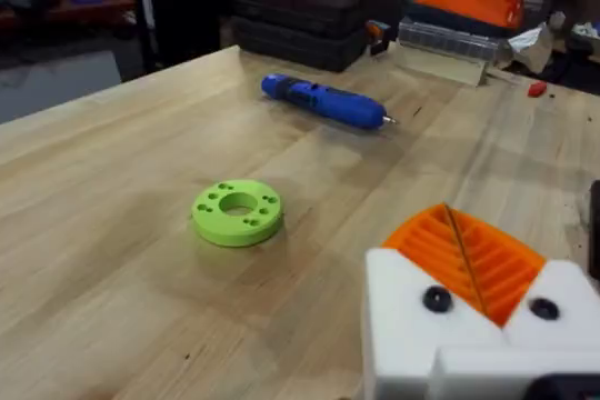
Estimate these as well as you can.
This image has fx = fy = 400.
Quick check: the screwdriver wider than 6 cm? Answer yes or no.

no

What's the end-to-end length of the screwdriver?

21.5 cm

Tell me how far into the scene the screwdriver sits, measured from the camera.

60.6 cm

